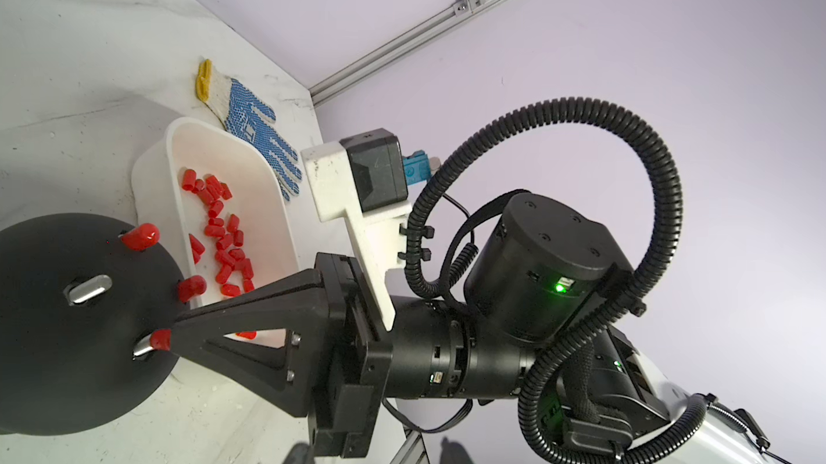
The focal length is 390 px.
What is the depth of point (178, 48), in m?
0.50
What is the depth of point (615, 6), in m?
0.71
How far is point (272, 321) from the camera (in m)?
0.20
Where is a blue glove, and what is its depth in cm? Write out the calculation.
Position in the image: (251, 115)
Opposite edges: (230, 94), (300, 181)
Span in the image = √((300 − 230)² + (181 − 94)²) = 112 px
Physical span ≈ 16.9 cm
Distance from the camera = focal length × physical span ÷ span in the image = 390 × 16.9 ÷ 112 = 58.8 cm
